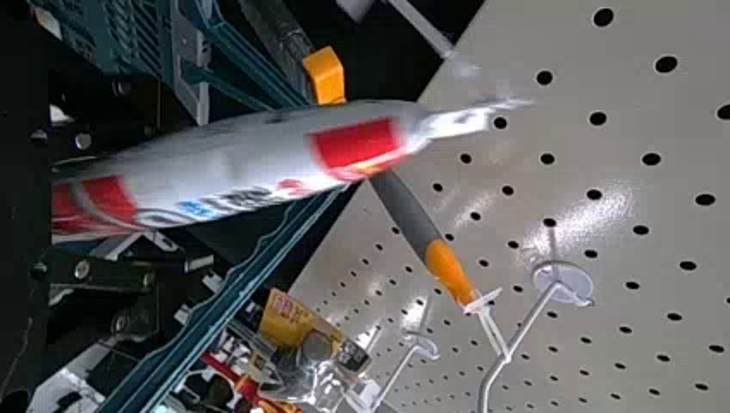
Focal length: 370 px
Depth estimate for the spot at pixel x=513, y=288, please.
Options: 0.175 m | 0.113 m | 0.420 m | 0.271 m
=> 0.271 m
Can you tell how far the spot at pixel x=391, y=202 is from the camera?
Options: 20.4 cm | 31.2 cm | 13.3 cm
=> 20.4 cm
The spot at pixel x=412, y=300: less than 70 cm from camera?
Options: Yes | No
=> Yes
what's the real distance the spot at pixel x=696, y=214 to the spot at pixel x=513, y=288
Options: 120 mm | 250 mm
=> 120 mm
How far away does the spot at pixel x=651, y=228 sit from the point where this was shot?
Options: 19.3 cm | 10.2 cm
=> 19.3 cm
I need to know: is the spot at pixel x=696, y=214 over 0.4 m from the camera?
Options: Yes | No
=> No
